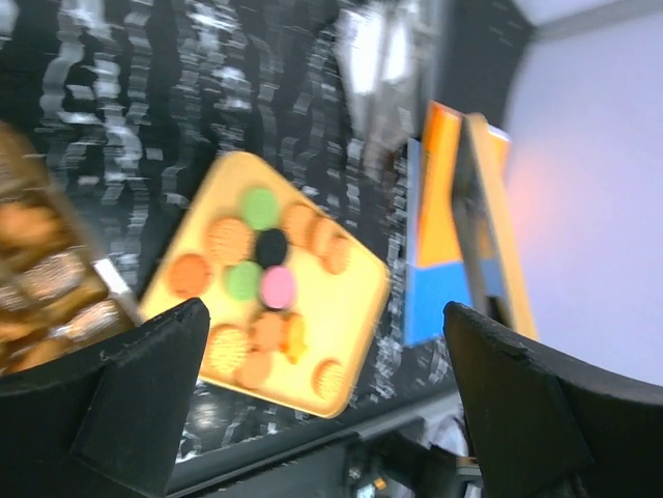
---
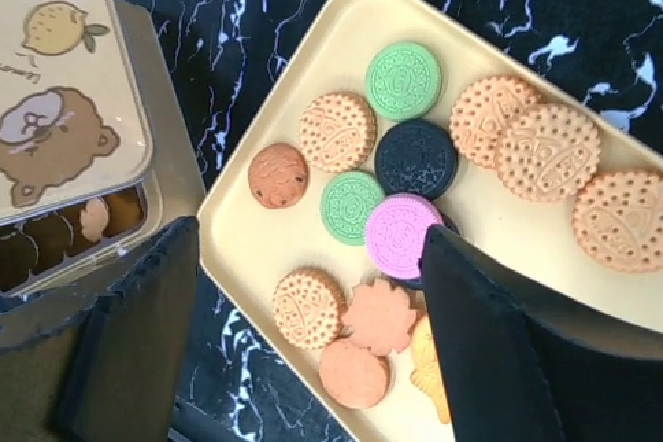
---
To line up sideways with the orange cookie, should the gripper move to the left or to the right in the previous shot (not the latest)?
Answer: left
